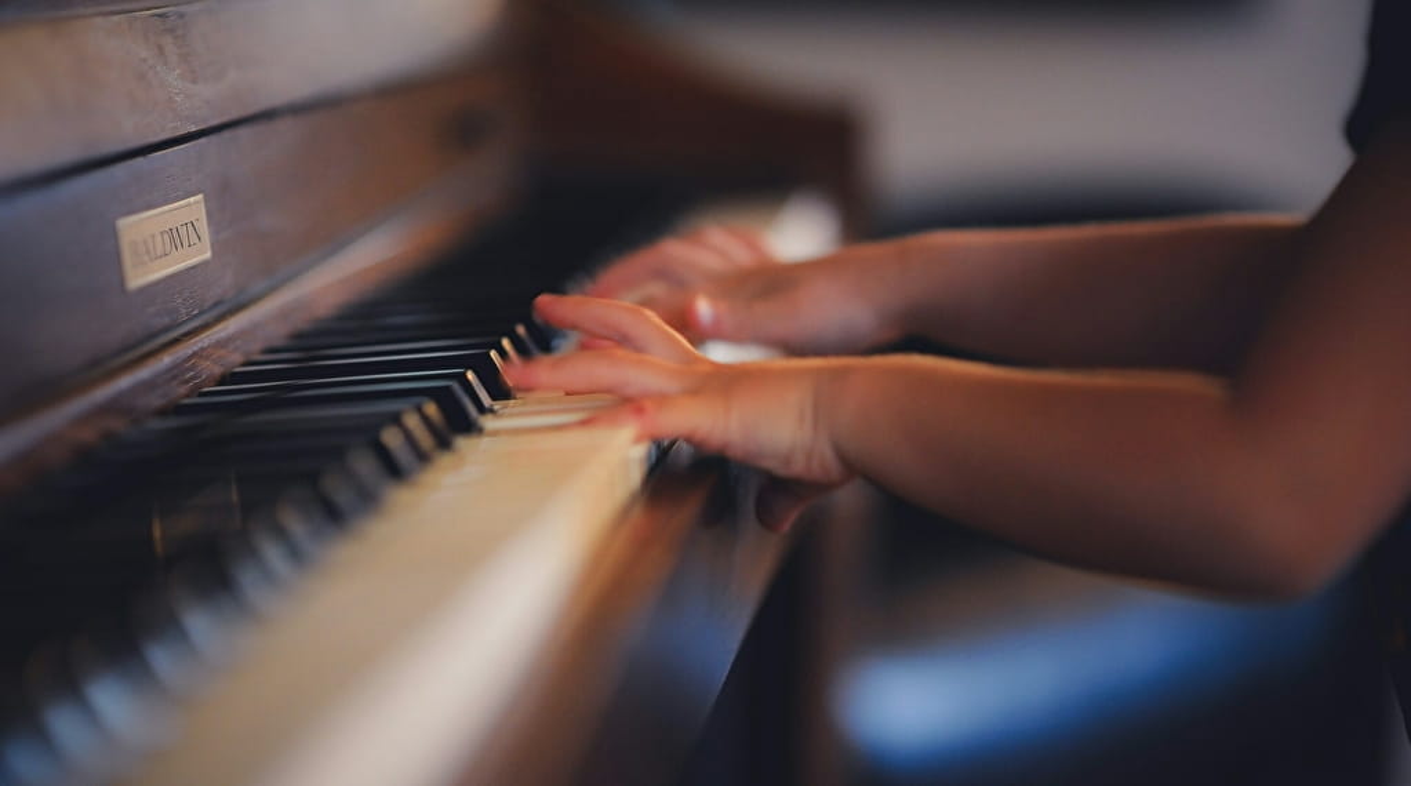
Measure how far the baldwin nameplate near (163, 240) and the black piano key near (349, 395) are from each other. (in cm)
8.6

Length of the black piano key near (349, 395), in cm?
9.3

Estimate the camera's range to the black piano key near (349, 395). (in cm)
69.8

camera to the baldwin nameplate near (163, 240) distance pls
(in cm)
72.5

